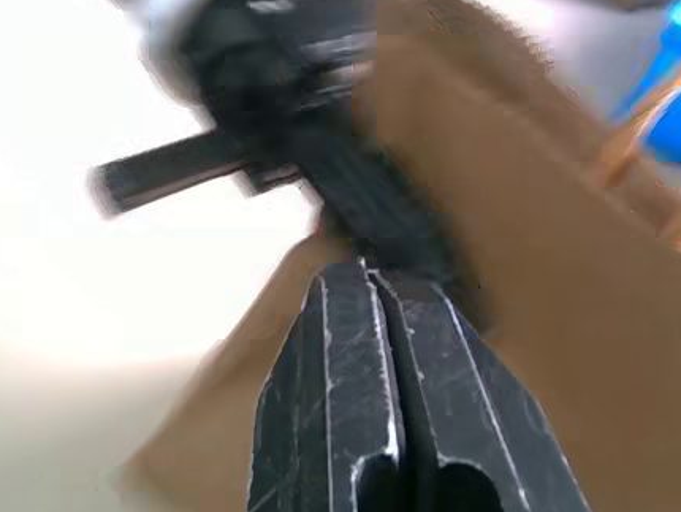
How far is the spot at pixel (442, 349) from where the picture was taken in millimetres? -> 71
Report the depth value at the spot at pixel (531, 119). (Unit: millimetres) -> 112
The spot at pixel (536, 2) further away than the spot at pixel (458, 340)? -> yes
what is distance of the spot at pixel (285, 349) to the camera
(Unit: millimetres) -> 75
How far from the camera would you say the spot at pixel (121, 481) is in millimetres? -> 201
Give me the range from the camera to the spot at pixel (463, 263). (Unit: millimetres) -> 133
